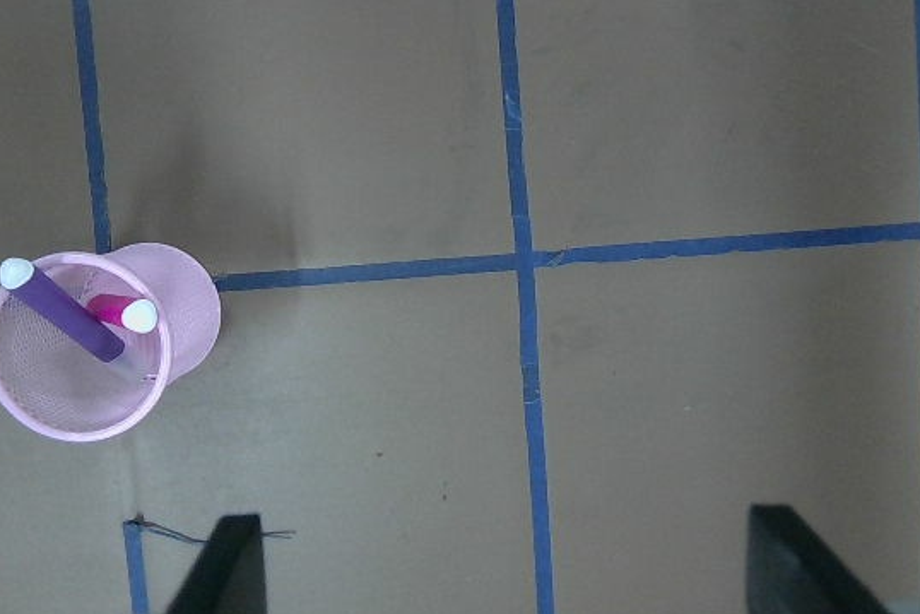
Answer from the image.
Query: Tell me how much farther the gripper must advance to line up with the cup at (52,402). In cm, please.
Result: about 23.0 cm
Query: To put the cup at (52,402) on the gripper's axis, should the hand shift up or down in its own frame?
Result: down
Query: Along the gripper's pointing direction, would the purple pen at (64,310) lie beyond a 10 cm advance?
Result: yes
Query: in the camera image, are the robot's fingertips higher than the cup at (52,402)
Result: no
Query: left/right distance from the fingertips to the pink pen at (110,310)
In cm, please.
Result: 17.8 cm left
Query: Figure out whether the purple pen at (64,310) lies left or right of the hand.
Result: left
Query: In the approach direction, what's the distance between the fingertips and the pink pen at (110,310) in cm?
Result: about 23.7 cm
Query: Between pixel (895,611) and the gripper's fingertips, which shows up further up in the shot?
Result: the gripper's fingertips
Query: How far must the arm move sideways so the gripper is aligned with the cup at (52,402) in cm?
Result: 20.6 cm left
